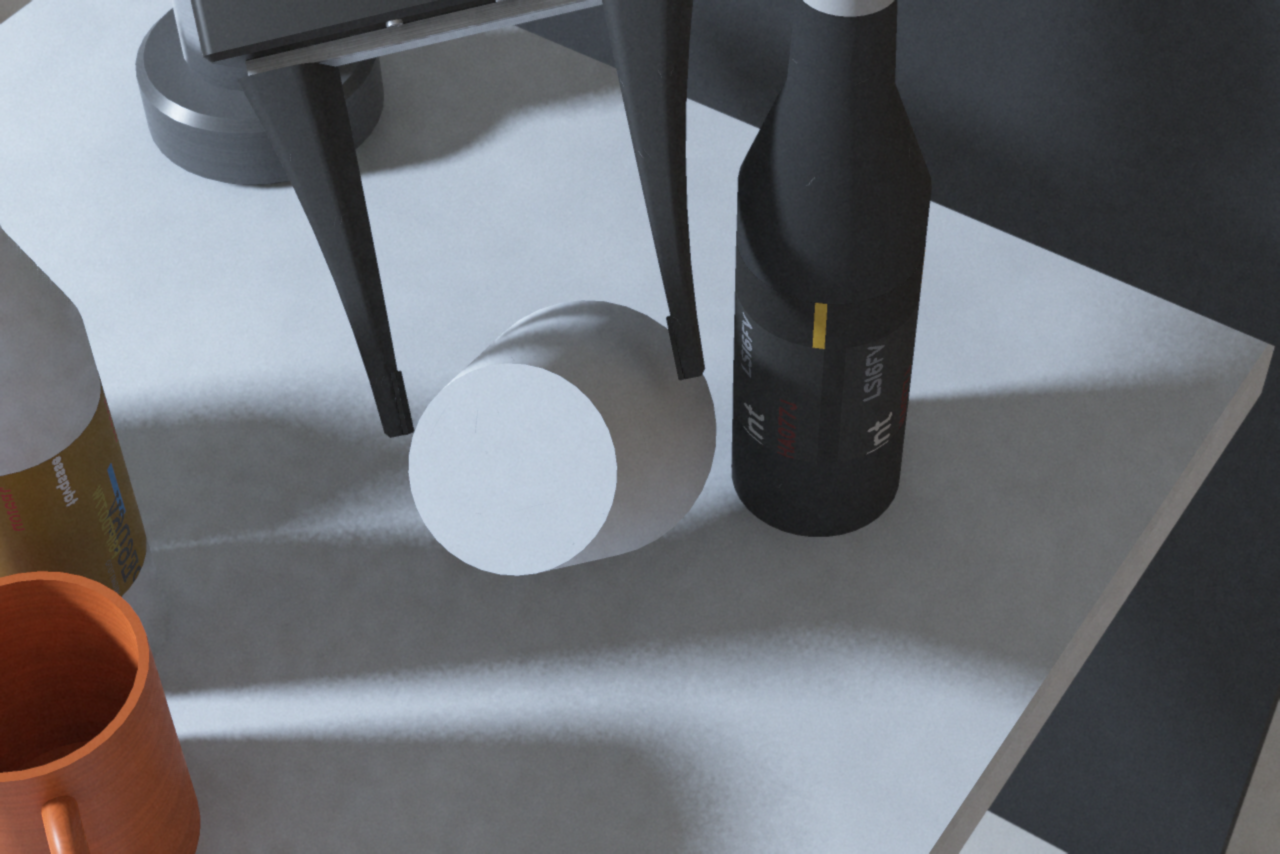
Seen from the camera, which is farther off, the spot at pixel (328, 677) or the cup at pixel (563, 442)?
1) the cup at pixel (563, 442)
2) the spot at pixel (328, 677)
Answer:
2)
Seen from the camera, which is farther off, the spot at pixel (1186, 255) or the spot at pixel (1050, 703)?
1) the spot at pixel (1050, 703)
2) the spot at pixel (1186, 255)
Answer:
2)
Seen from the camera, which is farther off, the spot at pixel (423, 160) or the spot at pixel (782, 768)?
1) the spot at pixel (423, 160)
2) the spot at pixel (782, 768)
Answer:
1)
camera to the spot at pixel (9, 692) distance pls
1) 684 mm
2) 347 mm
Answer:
1)
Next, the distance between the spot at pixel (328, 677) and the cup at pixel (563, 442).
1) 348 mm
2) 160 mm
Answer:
2)
